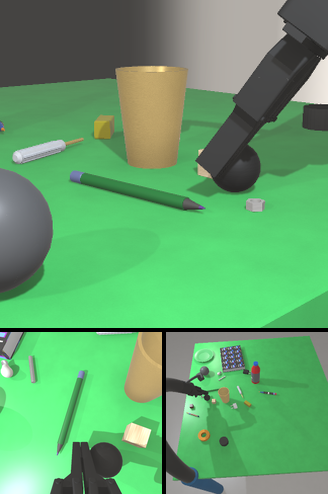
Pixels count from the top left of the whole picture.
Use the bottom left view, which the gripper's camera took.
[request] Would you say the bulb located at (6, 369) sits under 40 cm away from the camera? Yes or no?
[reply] yes
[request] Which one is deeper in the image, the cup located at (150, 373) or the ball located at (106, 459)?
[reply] ball
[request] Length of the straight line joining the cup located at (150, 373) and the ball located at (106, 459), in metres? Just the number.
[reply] 0.098
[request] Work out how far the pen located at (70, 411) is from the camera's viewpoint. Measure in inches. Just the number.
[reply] 7.5
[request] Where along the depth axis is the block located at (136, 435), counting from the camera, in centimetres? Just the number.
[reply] 16.0
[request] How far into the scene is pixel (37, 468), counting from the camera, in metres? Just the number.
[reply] 0.182
